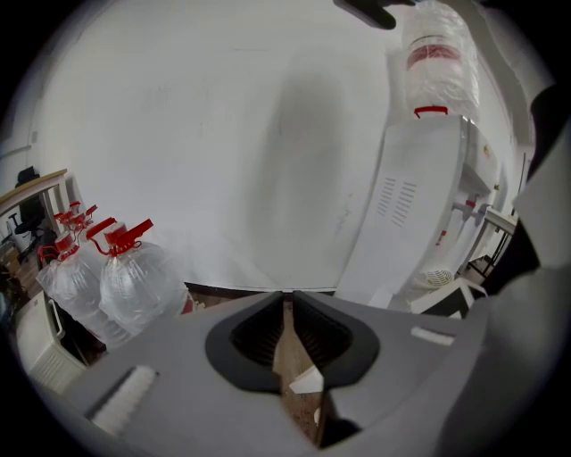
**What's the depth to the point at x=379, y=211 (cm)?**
37.7

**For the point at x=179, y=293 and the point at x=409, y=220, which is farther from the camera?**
point at x=179, y=293

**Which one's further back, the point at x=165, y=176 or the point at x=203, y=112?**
point at x=165, y=176

